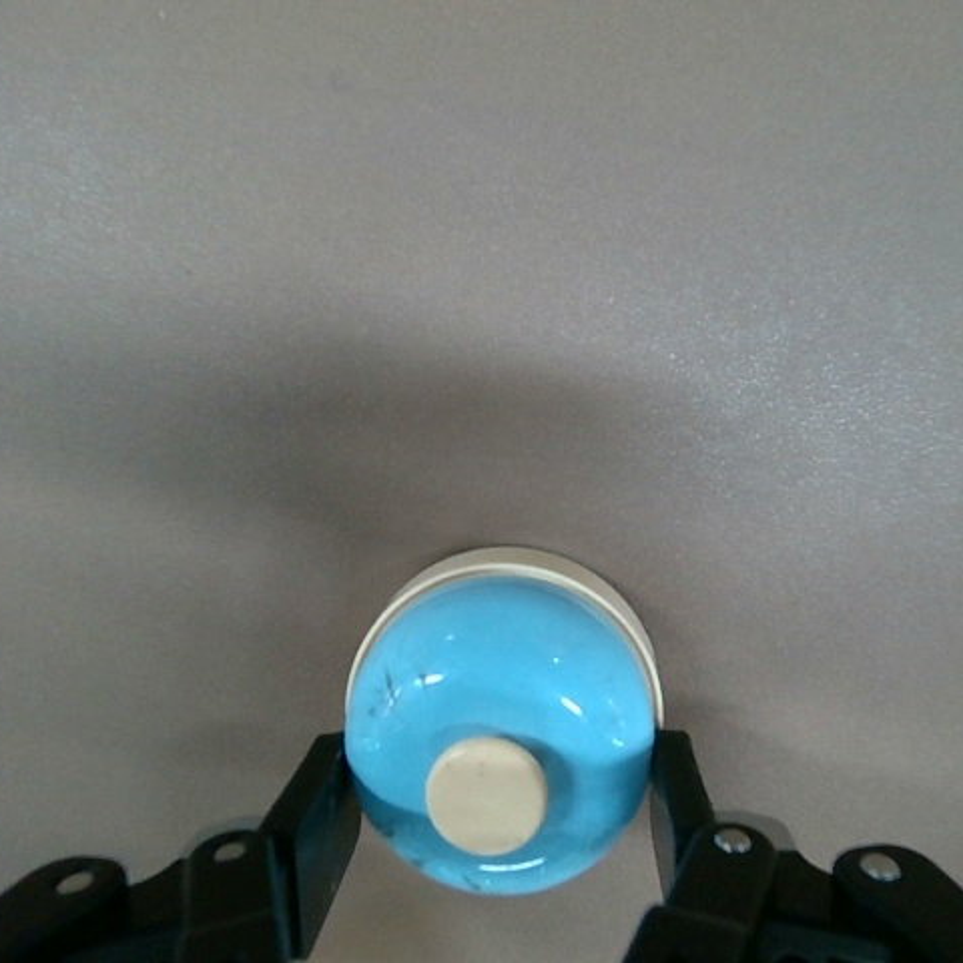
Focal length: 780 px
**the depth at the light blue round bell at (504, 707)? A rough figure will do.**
approx. 13 centimeters

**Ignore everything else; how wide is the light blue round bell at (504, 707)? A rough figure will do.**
approx. 5 centimeters

